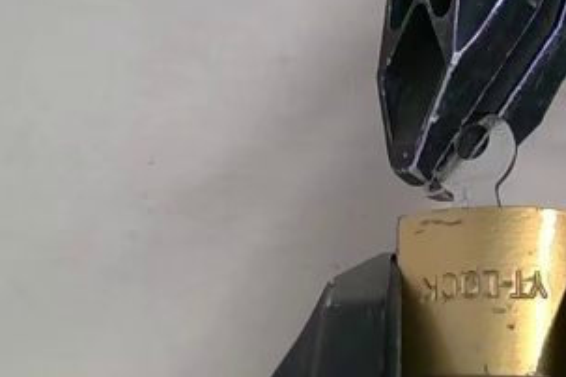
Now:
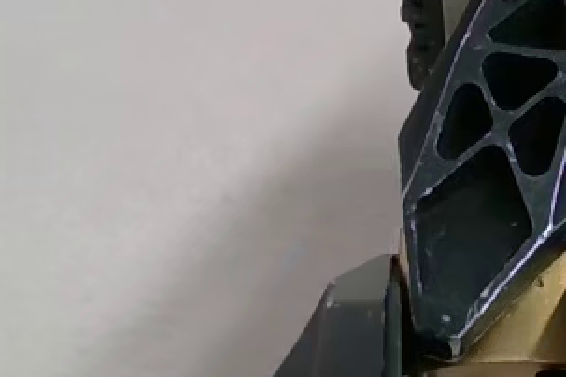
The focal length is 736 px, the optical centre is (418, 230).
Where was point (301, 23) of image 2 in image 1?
out of view
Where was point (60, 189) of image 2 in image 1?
[114, 65]
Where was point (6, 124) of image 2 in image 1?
[56, 9]
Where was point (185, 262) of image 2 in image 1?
[245, 124]
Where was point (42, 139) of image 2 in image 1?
[92, 20]
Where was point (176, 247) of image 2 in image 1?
[234, 110]
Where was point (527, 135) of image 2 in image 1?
on the gripper
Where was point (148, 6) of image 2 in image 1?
out of view
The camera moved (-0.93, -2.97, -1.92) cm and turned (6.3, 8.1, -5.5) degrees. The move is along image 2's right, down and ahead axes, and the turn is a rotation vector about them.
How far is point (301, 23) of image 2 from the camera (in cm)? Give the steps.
Match in image 1: out of view, so can't triangulate
Depth by eye ≈ 42.2 cm
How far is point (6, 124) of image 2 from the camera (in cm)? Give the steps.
Match in image 1: (56, 9)
Lens distortion: too large to triangulate
Depth by eye ≈ 29.2 cm
